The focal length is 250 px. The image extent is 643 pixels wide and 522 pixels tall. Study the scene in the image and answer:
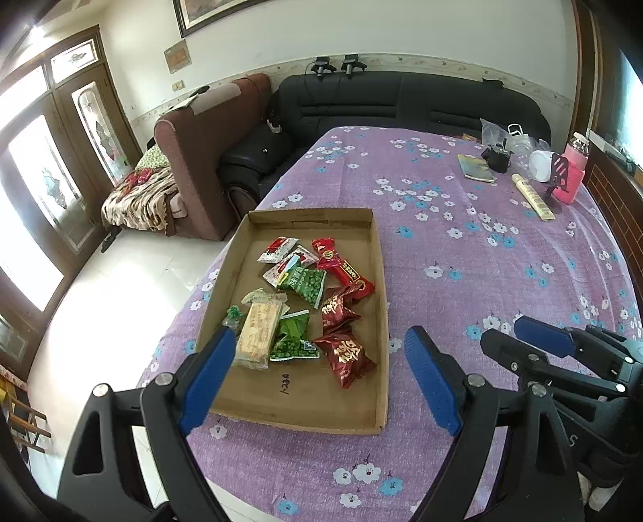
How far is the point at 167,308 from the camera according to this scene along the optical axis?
1.262 metres

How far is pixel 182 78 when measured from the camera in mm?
1548

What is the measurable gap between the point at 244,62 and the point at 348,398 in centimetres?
216.0

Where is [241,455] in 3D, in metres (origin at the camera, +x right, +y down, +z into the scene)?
(-0.080, 0.197, 0.188)

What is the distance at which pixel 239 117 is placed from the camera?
1.287 m

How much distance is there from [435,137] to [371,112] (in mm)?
857

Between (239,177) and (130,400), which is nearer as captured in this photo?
(130,400)

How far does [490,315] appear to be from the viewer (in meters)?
0.259

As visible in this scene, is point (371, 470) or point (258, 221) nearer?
point (371, 470)

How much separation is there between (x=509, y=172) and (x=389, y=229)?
16.72 inches

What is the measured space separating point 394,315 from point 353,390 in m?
0.103

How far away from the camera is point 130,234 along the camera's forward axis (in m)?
1.881

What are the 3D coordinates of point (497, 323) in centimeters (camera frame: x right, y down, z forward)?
(22.9, 7.6, 24.9)

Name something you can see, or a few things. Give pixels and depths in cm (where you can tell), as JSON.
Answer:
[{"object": "tray", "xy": [380, 321]}, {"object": "snacks", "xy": [309, 285], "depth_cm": 29.8}]

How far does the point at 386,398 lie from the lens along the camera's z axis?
19.2cm

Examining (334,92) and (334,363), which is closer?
(334,363)

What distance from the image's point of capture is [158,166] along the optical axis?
5.829 feet

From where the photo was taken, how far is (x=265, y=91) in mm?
1421
